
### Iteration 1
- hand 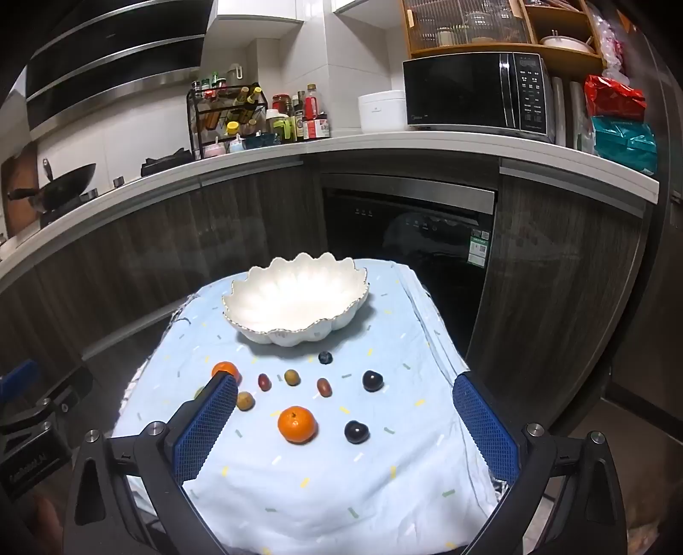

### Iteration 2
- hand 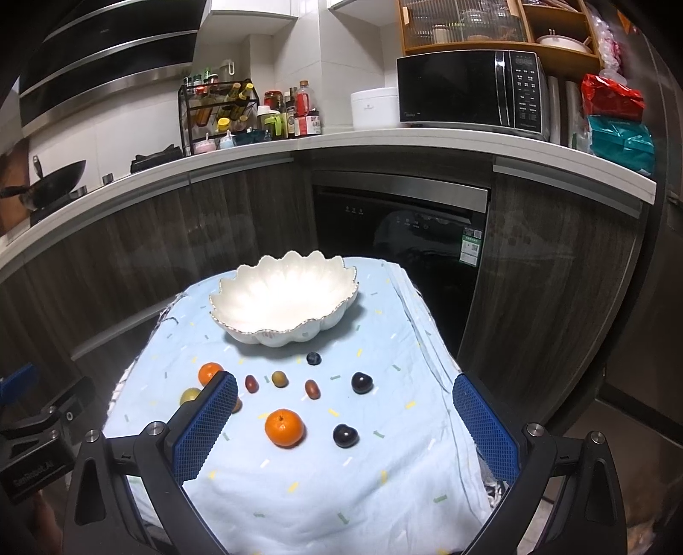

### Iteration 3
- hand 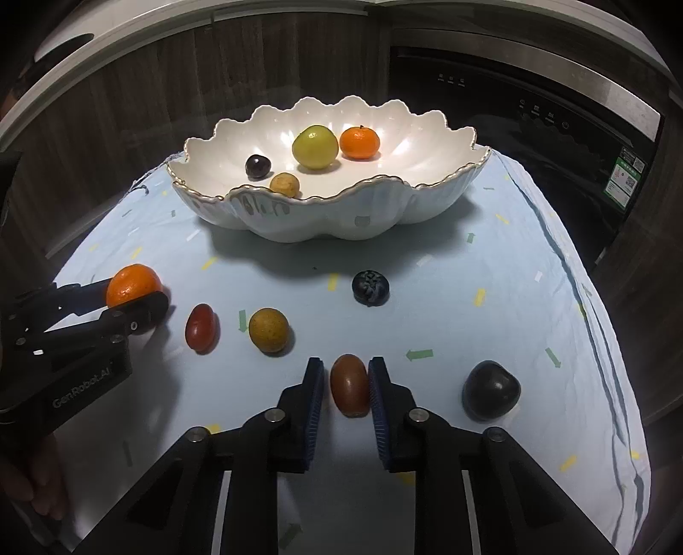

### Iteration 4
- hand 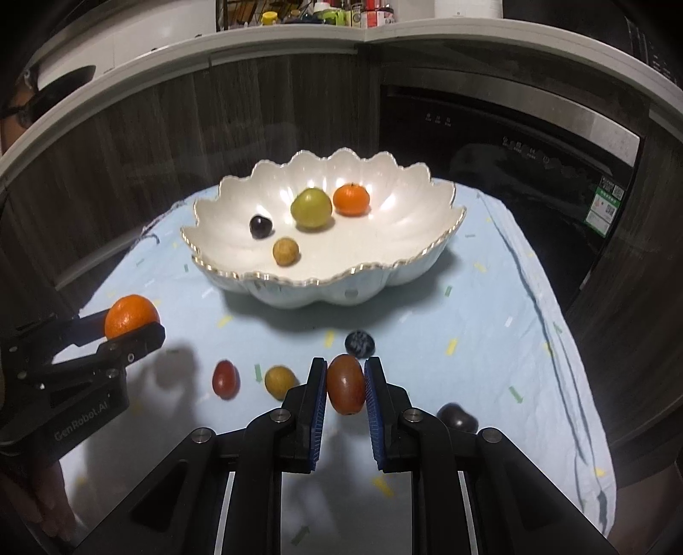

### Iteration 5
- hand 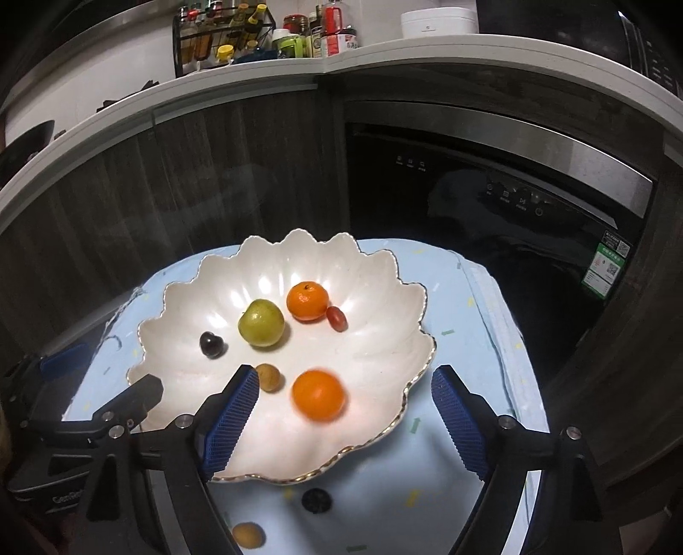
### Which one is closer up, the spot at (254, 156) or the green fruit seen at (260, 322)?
the green fruit seen at (260, 322)

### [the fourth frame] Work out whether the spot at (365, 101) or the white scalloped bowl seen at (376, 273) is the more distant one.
the spot at (365, 101)

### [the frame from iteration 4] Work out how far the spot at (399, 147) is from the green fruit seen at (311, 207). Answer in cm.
Around 43.6 centimeters, point to point.

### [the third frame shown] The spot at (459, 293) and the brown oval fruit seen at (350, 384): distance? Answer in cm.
Roughly 9.5 centimeters in a straight line.

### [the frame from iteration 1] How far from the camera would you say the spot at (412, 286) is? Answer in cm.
Somewhere near 55.8 centimeters.

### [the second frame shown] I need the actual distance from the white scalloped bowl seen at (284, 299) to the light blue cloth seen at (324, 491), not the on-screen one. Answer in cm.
I get 39.7 centimeters.

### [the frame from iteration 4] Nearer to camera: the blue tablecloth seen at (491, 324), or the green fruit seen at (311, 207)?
The blue tablecloth is nearer the lens.

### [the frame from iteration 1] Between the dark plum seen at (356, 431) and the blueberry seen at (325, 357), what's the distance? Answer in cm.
Looks like 14.6 centimeters.

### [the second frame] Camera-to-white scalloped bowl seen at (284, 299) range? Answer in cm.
Roughly 54.7 centimeters from the viewpoint.

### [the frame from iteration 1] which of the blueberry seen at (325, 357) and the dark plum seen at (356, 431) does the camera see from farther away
It's the blueberry.

